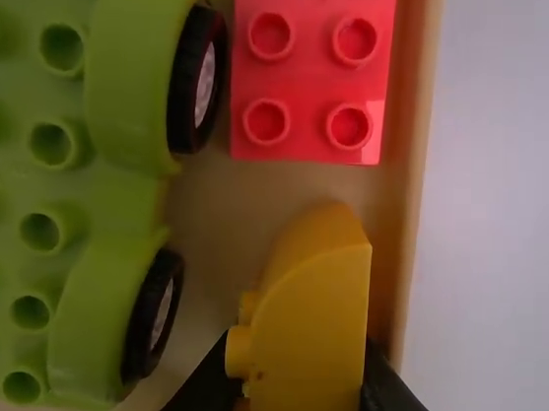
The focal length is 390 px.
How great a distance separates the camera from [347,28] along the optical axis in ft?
0.237

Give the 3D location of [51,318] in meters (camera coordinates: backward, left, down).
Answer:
(-0.073, 0.042, 0.021)

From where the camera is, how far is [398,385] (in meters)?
0.063

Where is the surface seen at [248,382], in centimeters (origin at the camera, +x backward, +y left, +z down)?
(-6.7, 0.4, 3.1)

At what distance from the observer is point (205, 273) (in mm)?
97

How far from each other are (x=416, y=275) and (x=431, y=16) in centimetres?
6.0

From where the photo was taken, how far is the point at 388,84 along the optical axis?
85 millimetres

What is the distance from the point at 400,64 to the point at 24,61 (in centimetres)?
7.2

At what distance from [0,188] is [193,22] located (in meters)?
0.046

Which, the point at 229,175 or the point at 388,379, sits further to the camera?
the point at 229,175

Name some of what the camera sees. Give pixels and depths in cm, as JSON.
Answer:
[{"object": "curved yellow block", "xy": [311, 342], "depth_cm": 6.5}]

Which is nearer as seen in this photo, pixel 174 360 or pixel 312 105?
pixel 312 105

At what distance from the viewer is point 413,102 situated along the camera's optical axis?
0.281 feet

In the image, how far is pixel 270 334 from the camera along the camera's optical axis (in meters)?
0.066

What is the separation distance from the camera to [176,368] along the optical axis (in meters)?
0.103

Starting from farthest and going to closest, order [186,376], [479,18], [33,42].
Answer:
[186,376] → [479,18] → [33,42]

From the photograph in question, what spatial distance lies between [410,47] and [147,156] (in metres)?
0.060

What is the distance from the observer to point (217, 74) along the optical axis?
77 mm
